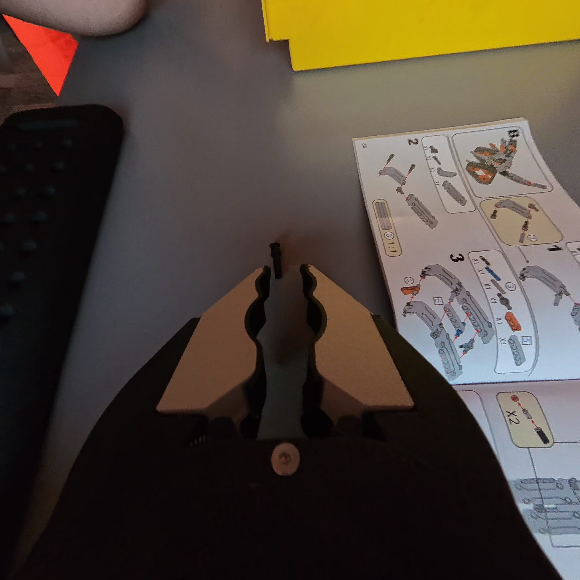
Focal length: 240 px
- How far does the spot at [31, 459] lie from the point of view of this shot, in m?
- 0.136 m
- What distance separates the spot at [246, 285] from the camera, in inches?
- 4.5 in
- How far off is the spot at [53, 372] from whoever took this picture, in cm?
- 14.8 cm
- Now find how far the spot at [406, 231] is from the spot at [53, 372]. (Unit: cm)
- 23.5 cm
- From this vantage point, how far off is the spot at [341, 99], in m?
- 0.202 m
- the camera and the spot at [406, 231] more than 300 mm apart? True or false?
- False
